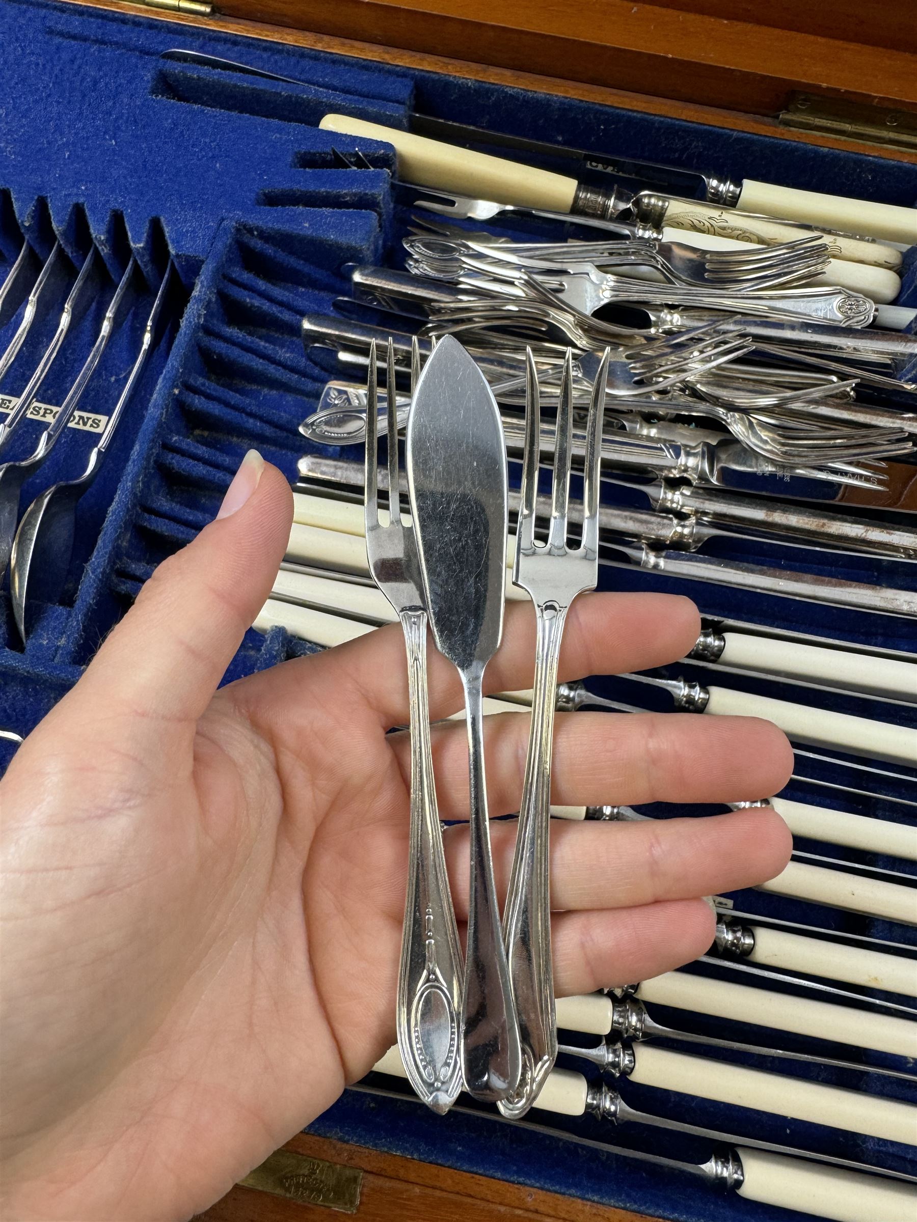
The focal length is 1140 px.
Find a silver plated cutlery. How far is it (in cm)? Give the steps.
Location: (466, 642)
Opposite edges: (448, 336), (490, 1100)
Span in the image = √((490 − 448)² + (1100 − 336)²) = 765 px
Actual span ≈ 14.7 cm
Depth = focal length × actual span ÷ span in the image = 1140 × 14.7 ÷ 765 = 21.9 cm
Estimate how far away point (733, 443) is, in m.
0.28
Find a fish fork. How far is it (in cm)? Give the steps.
Location: (535, 814)
Opposite edges: (522, 1113), (571, 356)
Span in the image = √((571 − 522)² + (1113 − 356)²) = 759 px
Actual span ≈ 14.1 cm
Depth = focal length × actual span ÷ span in the image = 1140 × 14.1 ÷ 759 = 21.2 cm
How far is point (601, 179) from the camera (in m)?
0.32
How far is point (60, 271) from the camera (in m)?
0.31
